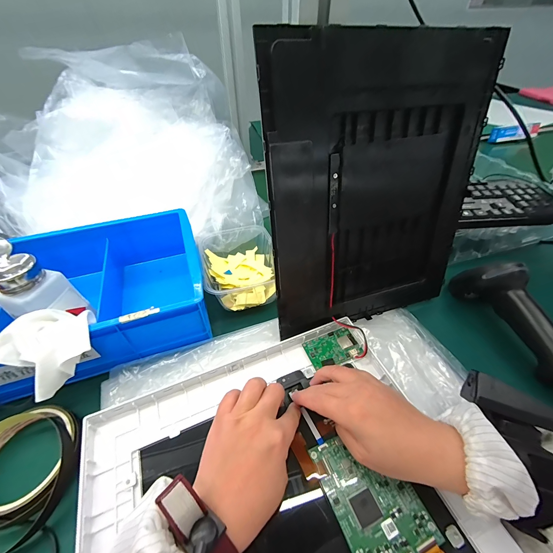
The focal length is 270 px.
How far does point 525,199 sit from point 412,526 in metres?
0.496

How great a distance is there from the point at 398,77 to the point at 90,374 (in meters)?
0.420

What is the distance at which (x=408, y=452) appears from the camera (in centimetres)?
20.5

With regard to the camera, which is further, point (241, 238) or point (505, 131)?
point (505, 131)

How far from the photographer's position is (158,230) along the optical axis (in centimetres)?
42.1

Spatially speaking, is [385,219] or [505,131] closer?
[385,219]

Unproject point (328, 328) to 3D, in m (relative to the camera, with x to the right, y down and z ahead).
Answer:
(0.066, 0.066, 0.338)

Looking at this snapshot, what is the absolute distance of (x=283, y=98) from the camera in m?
0.208

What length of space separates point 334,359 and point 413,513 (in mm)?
144

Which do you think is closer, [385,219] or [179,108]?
[385,219]

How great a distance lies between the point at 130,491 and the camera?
23.5cm

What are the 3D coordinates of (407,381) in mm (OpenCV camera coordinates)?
(147, 118, 300)

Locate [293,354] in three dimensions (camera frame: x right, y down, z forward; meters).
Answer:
(0.021, 0.094, 0.323)

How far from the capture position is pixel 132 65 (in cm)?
48.0

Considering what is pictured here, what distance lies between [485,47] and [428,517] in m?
0.403

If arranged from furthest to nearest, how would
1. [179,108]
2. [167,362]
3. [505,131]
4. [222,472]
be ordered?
[505,131], [179,108], [167,362], [222,472]

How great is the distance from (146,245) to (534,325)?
0.536 meters

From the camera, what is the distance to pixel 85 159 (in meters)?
0.545

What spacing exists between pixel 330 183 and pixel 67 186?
524mm

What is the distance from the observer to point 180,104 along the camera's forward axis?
58.4 centimetres

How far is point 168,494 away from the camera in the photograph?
175mm

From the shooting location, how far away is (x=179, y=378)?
310mm

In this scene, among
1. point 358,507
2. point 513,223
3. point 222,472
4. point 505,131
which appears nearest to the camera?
point 222,472
